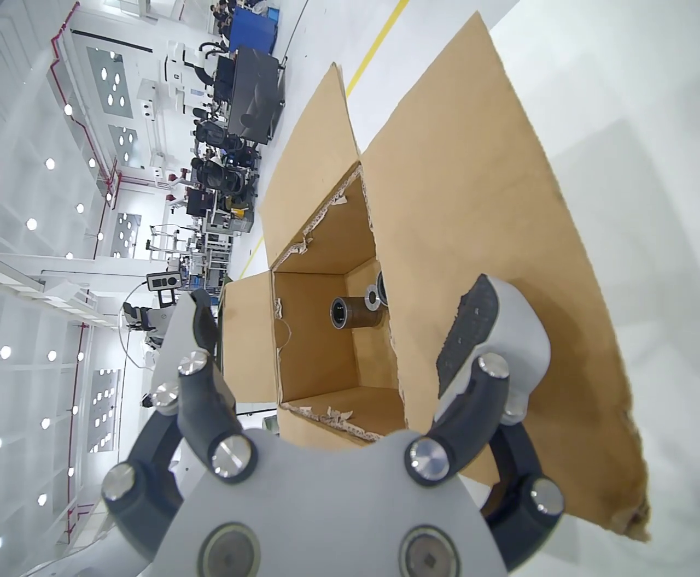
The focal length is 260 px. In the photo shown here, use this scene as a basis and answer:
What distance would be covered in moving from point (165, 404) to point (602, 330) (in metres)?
0.142

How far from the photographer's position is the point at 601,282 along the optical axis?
0.198 meters

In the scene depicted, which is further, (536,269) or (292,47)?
(292,47)

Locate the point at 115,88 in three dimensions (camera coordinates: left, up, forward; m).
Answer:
(4.606, 3.943, 4.943)

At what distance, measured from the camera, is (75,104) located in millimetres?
4784

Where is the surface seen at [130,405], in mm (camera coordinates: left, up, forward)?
(4755, -2878, 5685)

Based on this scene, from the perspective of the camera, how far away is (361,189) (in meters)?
0.266

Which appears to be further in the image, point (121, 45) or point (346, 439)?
point (121, 45)

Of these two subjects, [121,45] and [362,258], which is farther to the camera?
[121,45]

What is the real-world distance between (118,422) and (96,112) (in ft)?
22.468

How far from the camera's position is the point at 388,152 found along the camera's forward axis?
19.1 cm

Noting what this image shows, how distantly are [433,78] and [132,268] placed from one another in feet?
22.727

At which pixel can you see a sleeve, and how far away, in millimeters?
(350, 313), 423 millimeters

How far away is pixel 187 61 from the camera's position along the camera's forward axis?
3.288 metres

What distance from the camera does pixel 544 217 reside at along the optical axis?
0.335 ft

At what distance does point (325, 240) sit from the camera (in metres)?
0.377

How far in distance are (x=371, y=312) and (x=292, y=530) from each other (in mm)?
401

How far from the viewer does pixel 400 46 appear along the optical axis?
4.539 ft
